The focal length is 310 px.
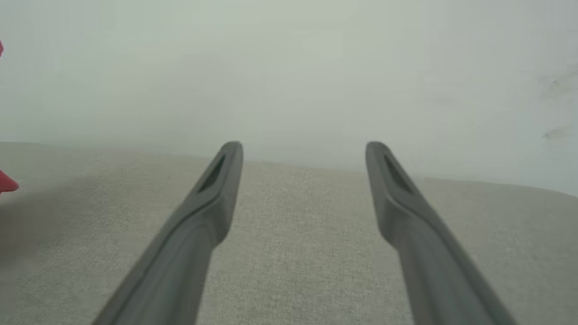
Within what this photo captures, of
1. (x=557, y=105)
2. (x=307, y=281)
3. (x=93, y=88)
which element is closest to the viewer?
(x=307, y=281)

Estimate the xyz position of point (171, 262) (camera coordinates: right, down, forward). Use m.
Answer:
(-0.025, 0.021, 0.070)

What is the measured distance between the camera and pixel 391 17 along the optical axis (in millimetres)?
475

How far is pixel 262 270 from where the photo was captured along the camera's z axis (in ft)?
0.974

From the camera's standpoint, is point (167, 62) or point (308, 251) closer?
point (308, 251)

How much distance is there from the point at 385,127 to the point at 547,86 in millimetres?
272

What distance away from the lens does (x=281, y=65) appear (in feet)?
1.790

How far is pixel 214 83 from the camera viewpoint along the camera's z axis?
1.922 feet

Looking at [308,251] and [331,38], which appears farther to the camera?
[331,38]

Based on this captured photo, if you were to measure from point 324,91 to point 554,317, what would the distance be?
427 millimetres

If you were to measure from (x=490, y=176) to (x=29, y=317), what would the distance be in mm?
681

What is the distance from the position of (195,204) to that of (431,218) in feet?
0.196

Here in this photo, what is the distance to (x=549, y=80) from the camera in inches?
18.79

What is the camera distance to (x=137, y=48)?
57.7 centimetres

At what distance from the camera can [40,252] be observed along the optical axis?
1.047ft

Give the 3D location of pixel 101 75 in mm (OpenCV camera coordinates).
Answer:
(-377, -175, 621)

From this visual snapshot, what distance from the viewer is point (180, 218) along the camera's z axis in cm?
7.9

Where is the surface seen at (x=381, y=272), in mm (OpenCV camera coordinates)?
(85, 101, 294)

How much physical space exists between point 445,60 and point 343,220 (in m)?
0.335

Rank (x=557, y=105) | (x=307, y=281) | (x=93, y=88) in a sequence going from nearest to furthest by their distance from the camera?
(x=307, y=281), (x=557, y=105), (x=93, y=88)

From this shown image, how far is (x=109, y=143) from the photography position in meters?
0.702

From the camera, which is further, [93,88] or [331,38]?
[93,88]

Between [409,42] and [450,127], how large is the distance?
174 mm
